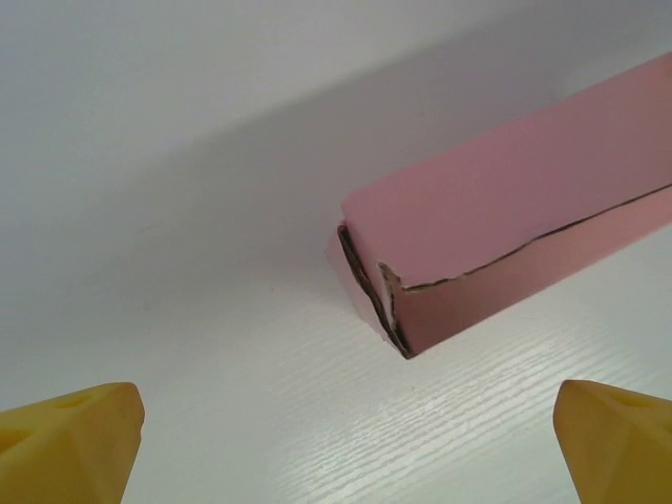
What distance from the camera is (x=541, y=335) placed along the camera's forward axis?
0.684 ft

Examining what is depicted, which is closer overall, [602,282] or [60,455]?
[60,455]

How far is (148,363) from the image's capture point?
0.645ft

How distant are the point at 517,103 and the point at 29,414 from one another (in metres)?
0.23

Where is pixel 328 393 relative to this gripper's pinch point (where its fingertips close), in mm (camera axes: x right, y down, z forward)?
(-4, 34, 108)

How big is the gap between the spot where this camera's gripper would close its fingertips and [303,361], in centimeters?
11.1

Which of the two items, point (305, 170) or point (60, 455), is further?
point (305, 170)

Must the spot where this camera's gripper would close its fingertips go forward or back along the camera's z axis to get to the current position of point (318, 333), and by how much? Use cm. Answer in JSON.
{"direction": "forward", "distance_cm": 10.9}

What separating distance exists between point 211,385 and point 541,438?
16.7 centimetres

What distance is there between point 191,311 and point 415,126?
0.14 metres

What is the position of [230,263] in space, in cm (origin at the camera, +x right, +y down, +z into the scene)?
(-5.0, 0.5, 20.1)

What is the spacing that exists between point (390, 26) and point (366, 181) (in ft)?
0.27

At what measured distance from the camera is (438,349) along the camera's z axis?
0.20 meters

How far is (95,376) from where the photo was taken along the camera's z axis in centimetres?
19.5

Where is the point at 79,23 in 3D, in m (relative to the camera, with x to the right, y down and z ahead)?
(-0.126, -0.113, 0.202)

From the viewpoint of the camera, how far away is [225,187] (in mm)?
203

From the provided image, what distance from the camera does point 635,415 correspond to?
0.07 m

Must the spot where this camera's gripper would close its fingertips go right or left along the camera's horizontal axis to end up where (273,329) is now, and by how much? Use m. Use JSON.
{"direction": "left", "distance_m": 0.031}

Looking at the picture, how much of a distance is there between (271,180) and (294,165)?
0.01m

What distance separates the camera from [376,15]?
0.691 ft

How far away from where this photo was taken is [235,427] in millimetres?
198

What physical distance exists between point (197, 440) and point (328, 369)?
0.07m

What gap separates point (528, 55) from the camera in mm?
215

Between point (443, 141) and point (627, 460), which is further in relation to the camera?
point (443, 141)

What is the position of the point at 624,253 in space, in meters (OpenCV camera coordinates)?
(0.152, 0.001, 0.213)
